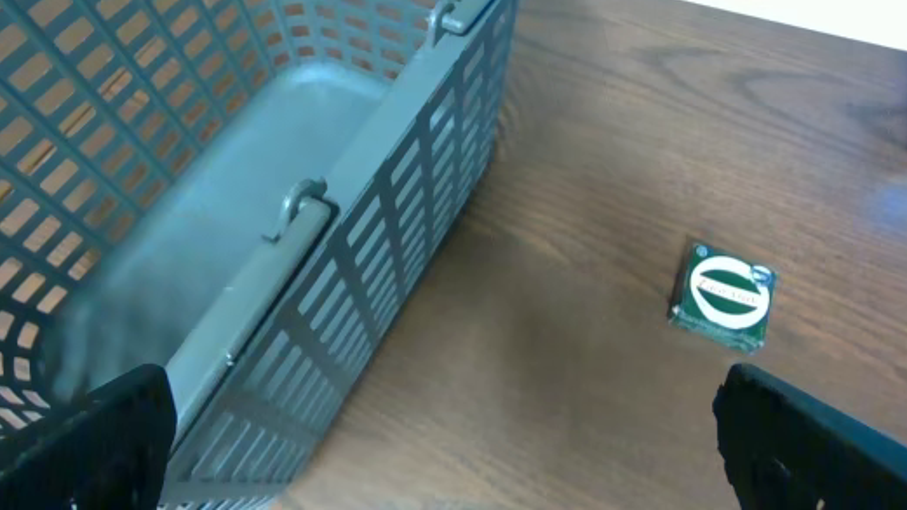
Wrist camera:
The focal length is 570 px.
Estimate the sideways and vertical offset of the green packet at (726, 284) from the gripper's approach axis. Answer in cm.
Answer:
21.4 right, 17.1 down
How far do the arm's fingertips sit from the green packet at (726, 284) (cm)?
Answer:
39.1
